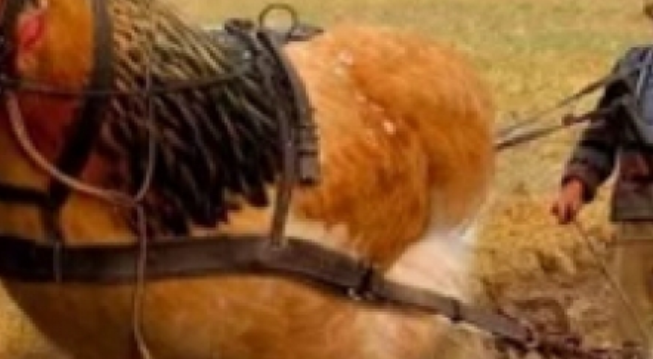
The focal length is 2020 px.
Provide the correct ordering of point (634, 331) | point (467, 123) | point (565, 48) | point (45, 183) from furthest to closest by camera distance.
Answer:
point (565, 48) > point (634, 331) > point (467, 123) > point (45, 183)

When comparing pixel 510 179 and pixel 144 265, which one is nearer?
pixel 144 265

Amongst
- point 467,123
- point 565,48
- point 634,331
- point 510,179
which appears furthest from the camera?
point 565,48

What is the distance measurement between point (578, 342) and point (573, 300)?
331cm

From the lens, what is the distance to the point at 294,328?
4838 mm

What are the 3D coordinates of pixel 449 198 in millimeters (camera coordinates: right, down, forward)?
(347, 54, 5664)

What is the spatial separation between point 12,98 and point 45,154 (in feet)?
0.54

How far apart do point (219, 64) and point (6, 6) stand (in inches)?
27.1

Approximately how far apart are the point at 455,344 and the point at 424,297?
1.42 ft

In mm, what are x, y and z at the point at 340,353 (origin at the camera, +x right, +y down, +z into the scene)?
(35, 431, 4995)

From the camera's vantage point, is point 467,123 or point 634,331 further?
point 634,331

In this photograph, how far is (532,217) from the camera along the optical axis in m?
11.4

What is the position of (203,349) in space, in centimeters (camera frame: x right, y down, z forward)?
(-28, 39, 468)

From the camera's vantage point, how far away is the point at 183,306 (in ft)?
15.3

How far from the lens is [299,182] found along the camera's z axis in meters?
4.92

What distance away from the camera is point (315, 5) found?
21295 millimetres

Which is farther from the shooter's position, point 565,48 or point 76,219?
point 565,48

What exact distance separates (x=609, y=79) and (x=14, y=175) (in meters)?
2.70

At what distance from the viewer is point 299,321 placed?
4853mm

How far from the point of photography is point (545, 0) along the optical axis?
25.8 m

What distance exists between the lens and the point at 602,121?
6.87 meters

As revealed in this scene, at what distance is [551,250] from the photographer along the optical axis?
10.7 m

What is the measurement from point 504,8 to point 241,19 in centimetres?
1952
